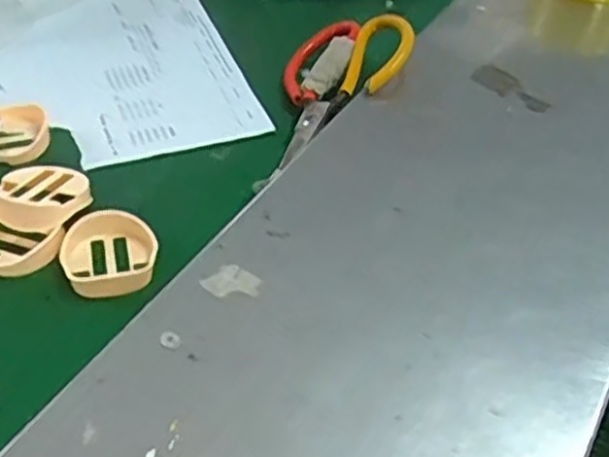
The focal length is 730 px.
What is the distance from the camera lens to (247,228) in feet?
1.475

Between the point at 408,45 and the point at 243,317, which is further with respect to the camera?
the point at 408,45

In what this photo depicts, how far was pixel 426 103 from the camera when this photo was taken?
558 millimetres

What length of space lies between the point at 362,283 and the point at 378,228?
0.047 m

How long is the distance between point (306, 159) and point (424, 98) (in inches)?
4.99

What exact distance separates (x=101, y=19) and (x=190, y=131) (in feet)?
0.558

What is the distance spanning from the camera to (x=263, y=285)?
0.421 m

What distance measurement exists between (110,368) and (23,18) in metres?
0.374

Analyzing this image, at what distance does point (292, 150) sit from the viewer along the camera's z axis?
1.731 ft

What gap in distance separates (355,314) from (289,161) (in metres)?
0.141

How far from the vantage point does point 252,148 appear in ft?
1.784

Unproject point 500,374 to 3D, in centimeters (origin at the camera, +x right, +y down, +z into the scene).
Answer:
(10.6, 7.9, 38.9)

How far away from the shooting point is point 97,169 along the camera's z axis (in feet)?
1.701

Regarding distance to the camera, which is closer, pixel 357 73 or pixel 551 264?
pixel 551 264

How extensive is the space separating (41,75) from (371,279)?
32.6 centimetres

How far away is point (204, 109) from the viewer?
1.863ft

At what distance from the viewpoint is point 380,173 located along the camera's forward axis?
1.635ft

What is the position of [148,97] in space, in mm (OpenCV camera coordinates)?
(-122, -102, 572)

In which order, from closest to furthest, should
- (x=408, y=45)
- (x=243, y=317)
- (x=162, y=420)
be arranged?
1. (x=162, y=420)
2. (x=243, y=317)
3. (x=408, y=45)

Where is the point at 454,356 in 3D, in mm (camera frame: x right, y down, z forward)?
(82, 70, 396)

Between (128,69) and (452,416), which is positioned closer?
(452,416)

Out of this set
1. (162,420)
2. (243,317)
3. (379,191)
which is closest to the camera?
(162,420)

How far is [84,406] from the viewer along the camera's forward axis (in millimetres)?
364
